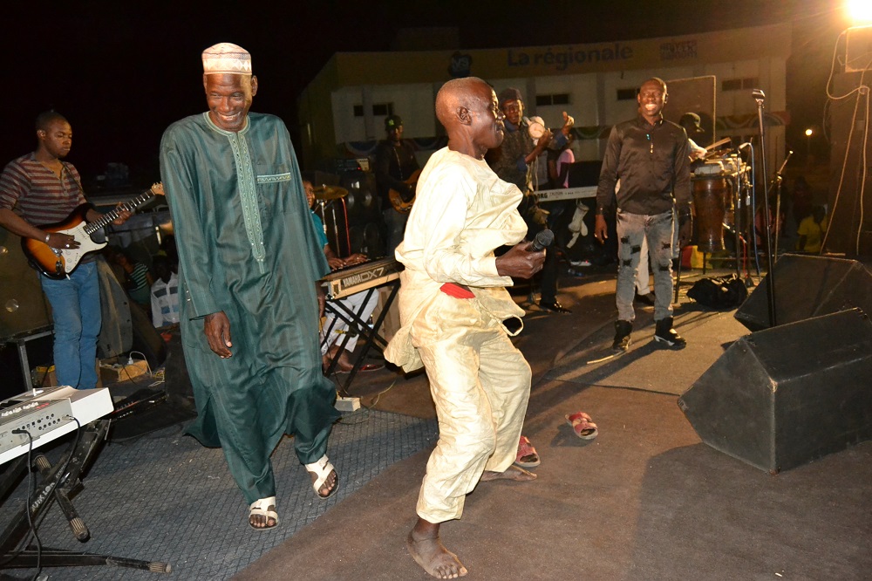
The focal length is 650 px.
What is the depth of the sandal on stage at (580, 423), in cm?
400.4
